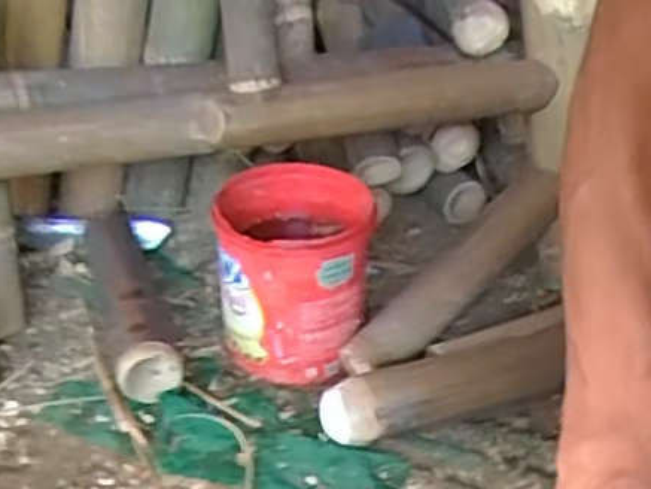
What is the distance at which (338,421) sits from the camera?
27.51 inches

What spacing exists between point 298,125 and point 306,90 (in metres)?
0.04

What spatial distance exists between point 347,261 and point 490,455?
0.19 meters

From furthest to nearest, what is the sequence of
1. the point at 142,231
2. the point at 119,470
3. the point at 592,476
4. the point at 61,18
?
the point at 142,231, the point at 61,18, the point at 119,470, the point at 592,476

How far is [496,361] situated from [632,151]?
40.0cm

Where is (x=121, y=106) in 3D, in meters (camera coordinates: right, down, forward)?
(-0.175, -0.118, 0.760)

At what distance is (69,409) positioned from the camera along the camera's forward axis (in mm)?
748

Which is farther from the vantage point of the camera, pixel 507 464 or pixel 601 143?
pixel 507 464

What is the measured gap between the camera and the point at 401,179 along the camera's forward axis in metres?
1.01

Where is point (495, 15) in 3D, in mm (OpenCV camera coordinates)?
(170, -230, 902)

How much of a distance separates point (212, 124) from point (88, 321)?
0.24 m

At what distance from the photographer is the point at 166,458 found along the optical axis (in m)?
0.70

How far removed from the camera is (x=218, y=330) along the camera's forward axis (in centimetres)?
86.9

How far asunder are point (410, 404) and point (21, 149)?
1.226ft

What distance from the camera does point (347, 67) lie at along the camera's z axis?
85.6 cm

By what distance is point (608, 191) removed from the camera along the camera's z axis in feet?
1.27

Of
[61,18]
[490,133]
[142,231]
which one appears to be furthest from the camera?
[490,133]

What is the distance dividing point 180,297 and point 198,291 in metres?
0.02

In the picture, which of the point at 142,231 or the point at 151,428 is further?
the point at 142,231

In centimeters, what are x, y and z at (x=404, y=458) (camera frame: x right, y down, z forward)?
(6.2, 16.8, 70.3)

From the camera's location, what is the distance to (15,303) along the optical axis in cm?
82.1

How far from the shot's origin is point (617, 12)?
0.39 metres

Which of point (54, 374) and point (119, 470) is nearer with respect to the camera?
point (119, 470)
